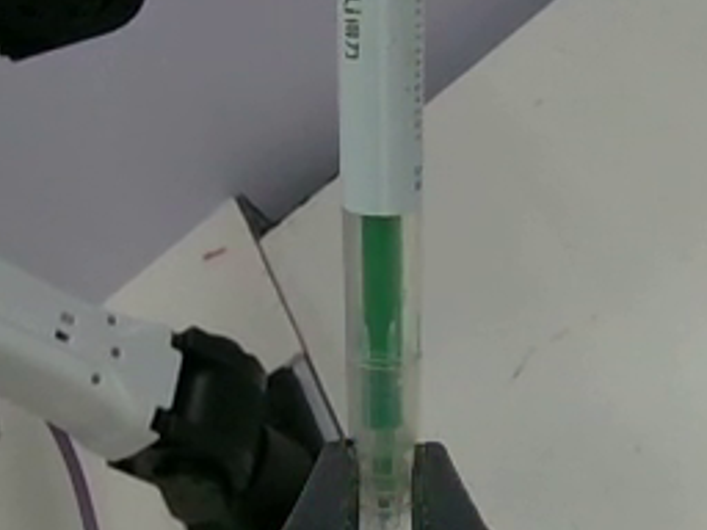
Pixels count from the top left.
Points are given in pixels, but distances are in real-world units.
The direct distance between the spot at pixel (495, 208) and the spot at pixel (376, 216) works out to 61.7 cm.
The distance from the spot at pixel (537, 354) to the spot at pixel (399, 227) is 53.7 cm.
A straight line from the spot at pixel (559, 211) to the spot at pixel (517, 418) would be 14.6 cm long.
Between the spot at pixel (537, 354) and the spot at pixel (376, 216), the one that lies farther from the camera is the spot at pixel (537, 354).
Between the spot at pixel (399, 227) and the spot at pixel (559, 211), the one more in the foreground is the spot at pixel (399, 227).
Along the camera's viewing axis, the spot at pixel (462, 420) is 64.6 cm out.
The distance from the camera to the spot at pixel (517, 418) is 62.3 cm.
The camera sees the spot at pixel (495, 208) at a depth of 72.7 cm.
